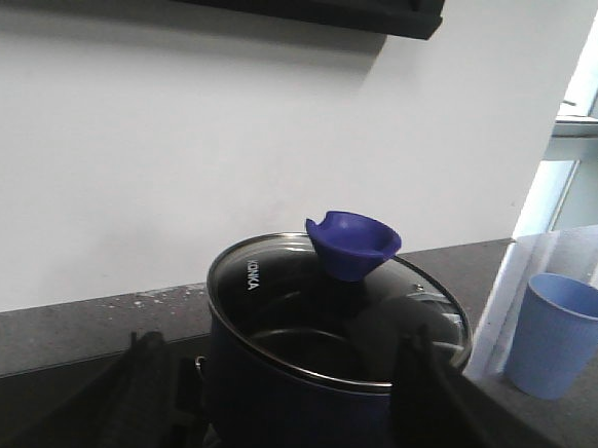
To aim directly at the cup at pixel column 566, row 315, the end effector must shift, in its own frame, down.
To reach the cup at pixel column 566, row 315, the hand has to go right.
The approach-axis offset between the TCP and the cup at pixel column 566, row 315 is 0.297 m.
